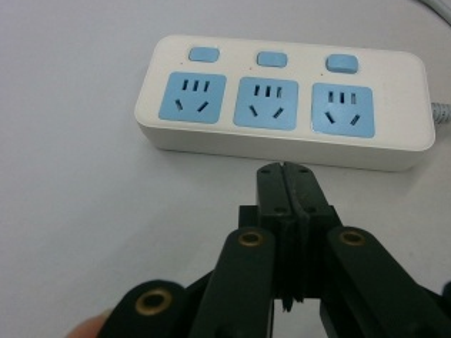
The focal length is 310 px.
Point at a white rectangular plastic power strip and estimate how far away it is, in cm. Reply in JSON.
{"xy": [270, 100], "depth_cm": 17.7}
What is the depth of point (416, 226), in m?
0.17
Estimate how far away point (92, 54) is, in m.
0.23
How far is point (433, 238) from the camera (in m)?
0.17
